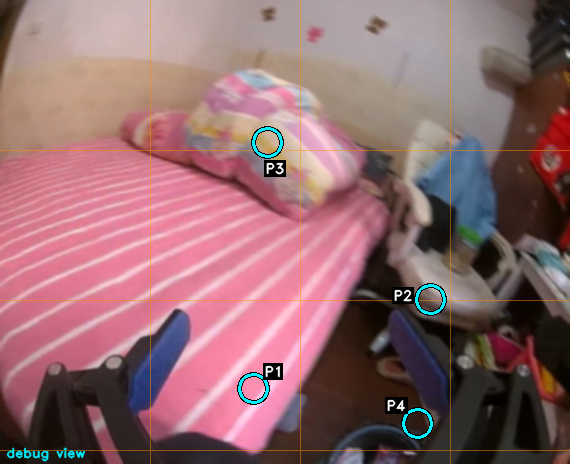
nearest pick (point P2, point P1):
point P1
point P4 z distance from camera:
648 mm
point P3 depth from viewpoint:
738 mm
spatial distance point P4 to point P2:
563 mm
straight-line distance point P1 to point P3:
672 mm
